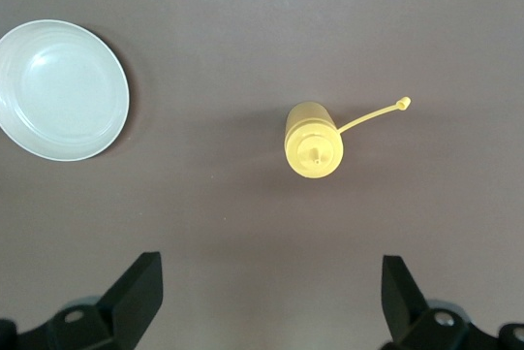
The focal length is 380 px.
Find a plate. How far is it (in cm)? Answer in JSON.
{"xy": [57, 82], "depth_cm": 53.6}
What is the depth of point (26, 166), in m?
0.57
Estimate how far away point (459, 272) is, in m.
0.61
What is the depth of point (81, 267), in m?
0.60
